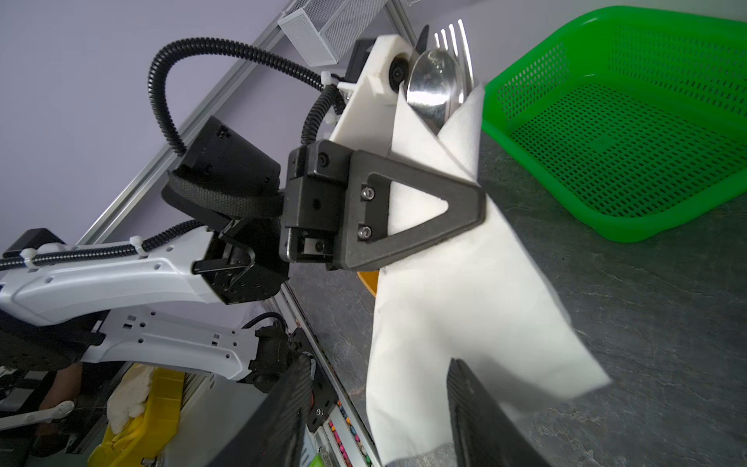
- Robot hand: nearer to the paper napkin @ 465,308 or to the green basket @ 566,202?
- The paper napkin
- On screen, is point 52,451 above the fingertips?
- No
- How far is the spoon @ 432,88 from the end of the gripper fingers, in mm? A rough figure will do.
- 127 mm
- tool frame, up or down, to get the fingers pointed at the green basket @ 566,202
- Down
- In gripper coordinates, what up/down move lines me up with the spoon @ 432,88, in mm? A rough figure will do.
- 85 mm up
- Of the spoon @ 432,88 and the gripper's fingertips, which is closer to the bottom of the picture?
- The gripper's fingertips
